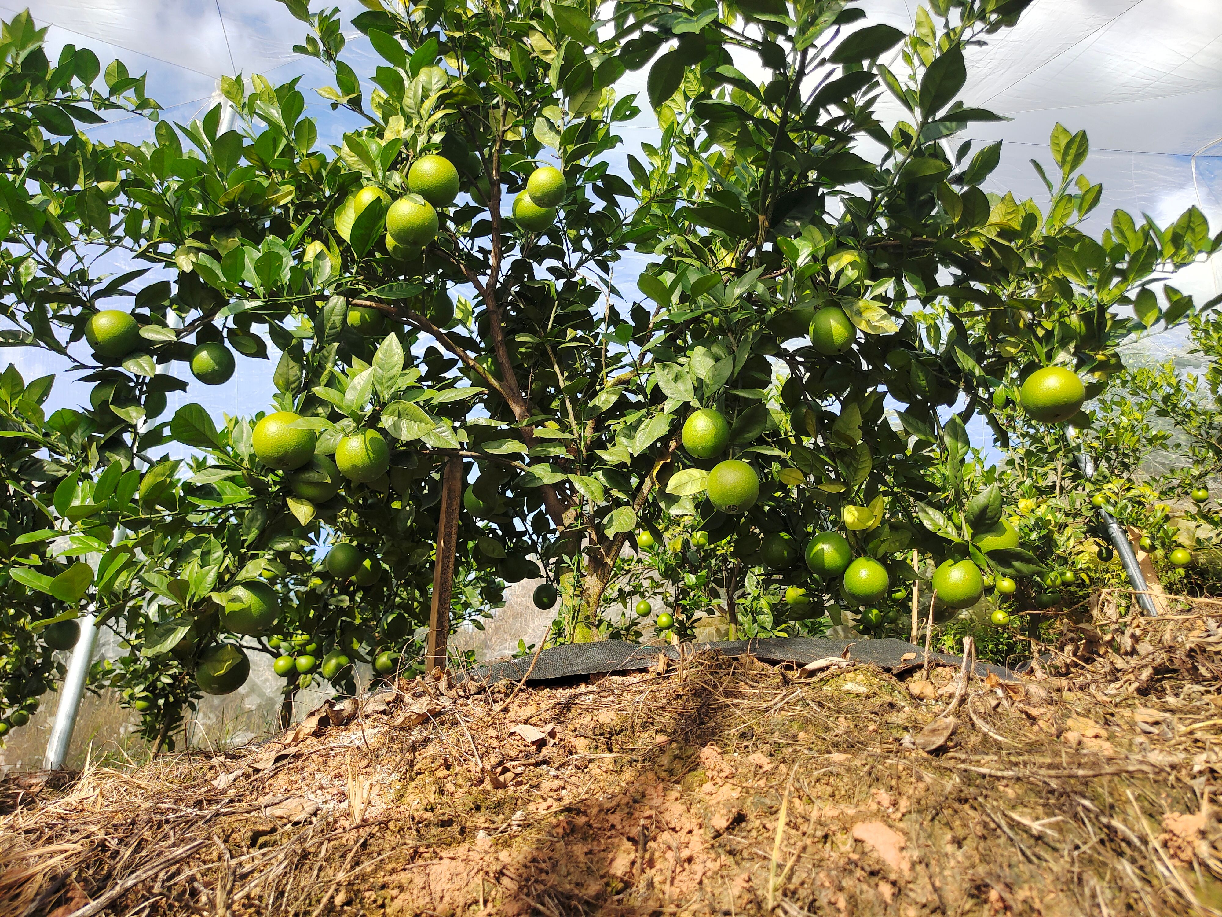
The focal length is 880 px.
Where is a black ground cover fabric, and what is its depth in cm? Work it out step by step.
Location: (755, 648)
Opposite edges: (470, 674), (1008, 670)
Span in the image = sqrt((1008 - 470)^2 + (674 - 670)^2) = 538 px
Real span ≈ 77.0 cm
Distance = focal length * real span / span in the image = 880 * 77.0 / 538 = 125.9 cm
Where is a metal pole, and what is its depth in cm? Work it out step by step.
Location: (1122, 546)
Opposite edges: (1079, 453), (1154, 616)
Span in the image = sqrt((1154 - 1079)^2 + (616 - 453)^2) = 179 px
Real span ≈ 48.8 cm
Distance = focal length * real span / span in the image = 880 * 48.8 / 179 = 239.9 cm
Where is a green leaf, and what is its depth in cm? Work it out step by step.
Location: (867, 44)
Opposite edges: (828, 58), (902, 32)
Span in the image = sqrt((902 - 828)^2 + (58 - 32)^2) = 78 px
Real span ≈ 9.4 cm
Distance = focal length * real span / span in the image = 880 * 9.4 / 78 = 106.1 cm
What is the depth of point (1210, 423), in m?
2.64
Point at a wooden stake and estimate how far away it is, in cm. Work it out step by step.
Location: (444, 561)
Opposite edges: (432, 669), (454, 456)
Span in the image = sqrt((454 - 432)^2 + (669 - 456)^2) = 214 px
Real span ≈ 31.5 cm
Distance = focal length * real span / span in the image = 880 * 31.5 / 214 = 129.5 cm
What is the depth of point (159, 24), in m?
3.39
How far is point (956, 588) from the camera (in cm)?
117.1
